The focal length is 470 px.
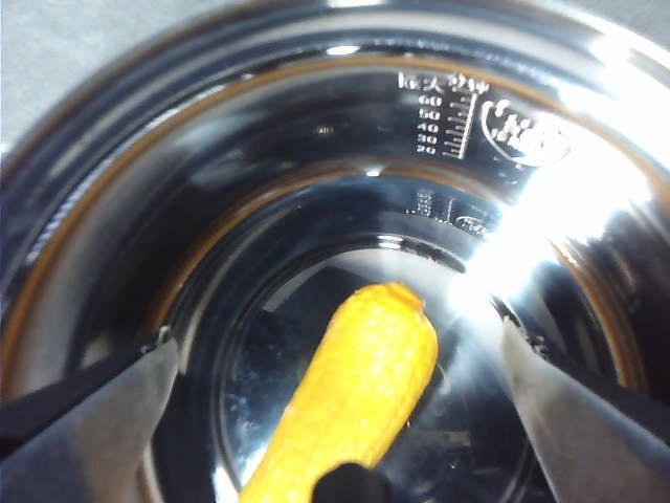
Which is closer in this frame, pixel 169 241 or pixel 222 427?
pixel 169 241

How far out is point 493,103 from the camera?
13.7 centimetres

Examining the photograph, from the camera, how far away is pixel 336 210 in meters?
0.203

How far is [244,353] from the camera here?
212mm

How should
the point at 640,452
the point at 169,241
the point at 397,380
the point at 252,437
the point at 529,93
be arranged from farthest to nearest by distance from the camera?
the point at 252,437, the point at 169,241, the point at 397,380, the point at 529,93, the point at 640,452

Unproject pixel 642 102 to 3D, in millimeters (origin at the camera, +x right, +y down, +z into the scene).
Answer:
(74, -37, 118)

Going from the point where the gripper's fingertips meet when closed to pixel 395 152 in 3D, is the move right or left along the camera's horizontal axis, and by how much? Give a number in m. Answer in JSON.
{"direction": "right", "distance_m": 0.019}

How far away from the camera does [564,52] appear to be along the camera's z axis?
12.0 cm

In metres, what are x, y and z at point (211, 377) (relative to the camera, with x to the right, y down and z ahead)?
(-0.057, 0.055, 0.205)

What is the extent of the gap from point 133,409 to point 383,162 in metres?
0.120

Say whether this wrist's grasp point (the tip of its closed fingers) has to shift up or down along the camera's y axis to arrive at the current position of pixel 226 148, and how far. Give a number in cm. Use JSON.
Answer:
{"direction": "up", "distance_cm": 6.0}

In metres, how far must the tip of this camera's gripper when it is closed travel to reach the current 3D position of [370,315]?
0.024

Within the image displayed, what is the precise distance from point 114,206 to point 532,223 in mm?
142

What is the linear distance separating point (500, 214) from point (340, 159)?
0.211ft

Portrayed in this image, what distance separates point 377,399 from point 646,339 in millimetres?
84

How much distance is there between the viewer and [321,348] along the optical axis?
162mm

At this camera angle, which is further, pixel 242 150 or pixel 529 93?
pixel 242 150

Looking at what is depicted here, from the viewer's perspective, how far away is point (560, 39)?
0.390ft

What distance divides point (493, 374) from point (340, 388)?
0.075m

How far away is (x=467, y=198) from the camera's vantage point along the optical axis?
0.182 metres

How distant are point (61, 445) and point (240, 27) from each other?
111mm

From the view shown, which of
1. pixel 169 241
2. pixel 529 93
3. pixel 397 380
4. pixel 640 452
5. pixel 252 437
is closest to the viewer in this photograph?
pixel 640 452

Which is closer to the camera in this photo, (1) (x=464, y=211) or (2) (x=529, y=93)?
(2) (x=529, y=93)

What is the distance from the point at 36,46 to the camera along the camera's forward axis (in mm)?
324

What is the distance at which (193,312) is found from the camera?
19.7cm

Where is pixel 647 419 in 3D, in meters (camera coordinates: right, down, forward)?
(0.056, 0.031, 0.086)

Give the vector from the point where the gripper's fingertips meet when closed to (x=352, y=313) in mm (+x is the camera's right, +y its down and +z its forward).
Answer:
(3, -4, 25)
